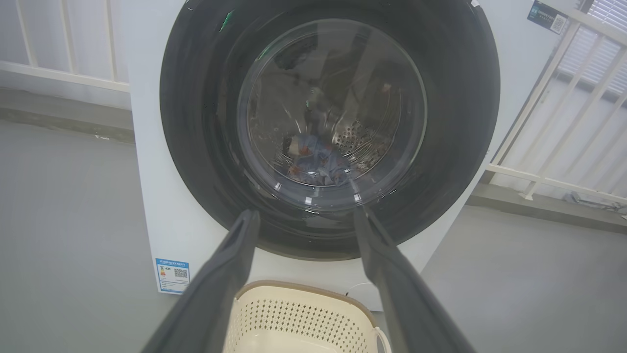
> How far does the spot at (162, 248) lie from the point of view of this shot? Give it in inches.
Roughly 18.5 inches.
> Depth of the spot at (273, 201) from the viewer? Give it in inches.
Roughly 16.3 inches.
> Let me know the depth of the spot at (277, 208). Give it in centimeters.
Roughly 41.5 centimeters.
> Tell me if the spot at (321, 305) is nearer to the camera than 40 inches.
Yes.
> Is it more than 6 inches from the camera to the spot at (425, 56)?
Yes.
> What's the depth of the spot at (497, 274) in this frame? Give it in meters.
Roughly 0.865 meters.
